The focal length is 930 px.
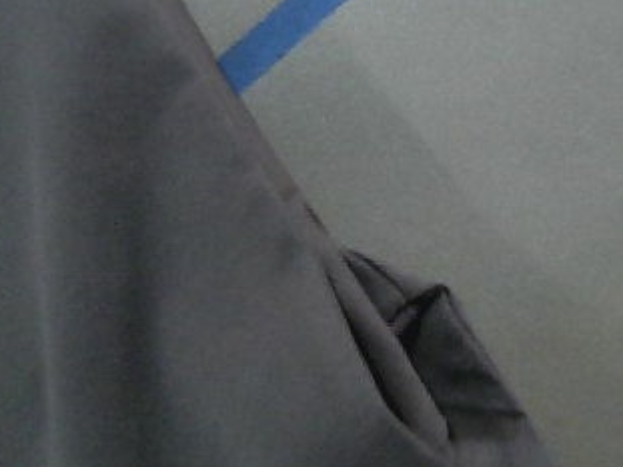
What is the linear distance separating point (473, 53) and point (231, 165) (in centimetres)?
5.7

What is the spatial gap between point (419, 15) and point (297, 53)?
28 millimetres

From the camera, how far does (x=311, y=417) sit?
0.621 feet

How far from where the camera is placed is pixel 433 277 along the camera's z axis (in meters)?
0.193

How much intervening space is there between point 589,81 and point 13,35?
129 millimetres

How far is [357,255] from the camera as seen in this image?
19.7 centimetres

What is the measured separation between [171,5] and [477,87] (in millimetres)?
72

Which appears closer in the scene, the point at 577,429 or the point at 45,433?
the point at 577,429

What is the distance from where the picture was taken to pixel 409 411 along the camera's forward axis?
18.7 cm

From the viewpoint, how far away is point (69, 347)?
204mm

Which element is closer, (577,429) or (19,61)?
(577,429)

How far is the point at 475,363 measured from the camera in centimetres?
18.8

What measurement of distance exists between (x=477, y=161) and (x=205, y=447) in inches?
3.21

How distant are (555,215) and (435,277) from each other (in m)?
0.028

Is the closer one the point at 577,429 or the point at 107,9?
the point at 577,429

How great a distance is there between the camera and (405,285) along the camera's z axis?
0.637ft

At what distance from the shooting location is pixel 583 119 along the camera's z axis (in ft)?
0.611

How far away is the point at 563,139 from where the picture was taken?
0.614 feet

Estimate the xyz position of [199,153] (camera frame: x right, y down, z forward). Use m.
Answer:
(-0.024, -0.017, 0.204)

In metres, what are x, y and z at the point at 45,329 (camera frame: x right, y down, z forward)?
(-0.056, 0.020, 0.207)

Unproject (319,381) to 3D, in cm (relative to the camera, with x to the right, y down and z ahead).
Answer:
(0.2, 3.0, 19.0)
